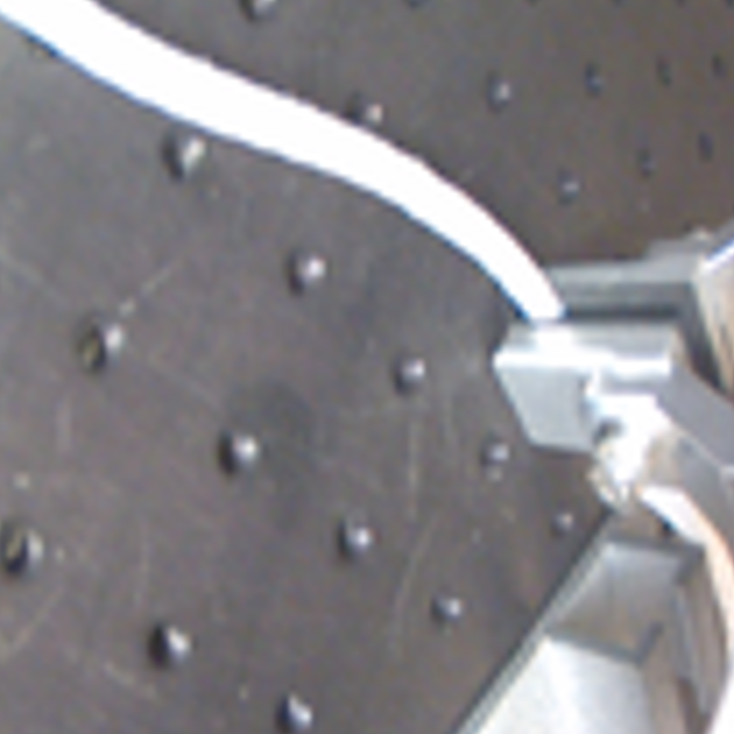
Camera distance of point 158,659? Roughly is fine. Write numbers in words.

eleven centimetres

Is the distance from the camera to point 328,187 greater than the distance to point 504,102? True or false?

false

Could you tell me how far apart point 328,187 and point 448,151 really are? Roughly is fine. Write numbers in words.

three centimetres

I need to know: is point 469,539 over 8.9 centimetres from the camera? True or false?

true

